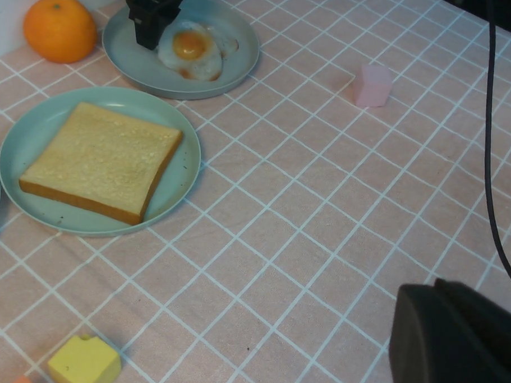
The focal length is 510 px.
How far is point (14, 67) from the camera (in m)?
0.581
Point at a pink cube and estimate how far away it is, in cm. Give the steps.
Location: (372, 83)
Edges: (371, 65), (371, 106)
Span in the image = 106 - 65 = 41 px
Real span ≈ 4.7 cm
Depth = focal length × real span / span in the image = 510 × 4.7 / 41 = 58.5 cm
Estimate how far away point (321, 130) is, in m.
0.574
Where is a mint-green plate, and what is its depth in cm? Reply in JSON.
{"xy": [28, 138], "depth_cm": 51.2}
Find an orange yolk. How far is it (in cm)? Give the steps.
Location: (190, 41)
Edges: (173, 45), (207, 45)
Span in the image = 207 - 173 = 34 px
Real span ≈ 3.9 cm
Depth = focal length × real span / span in the image = 510 × 3.9 / 34 = 58.5 cm
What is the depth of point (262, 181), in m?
0.519
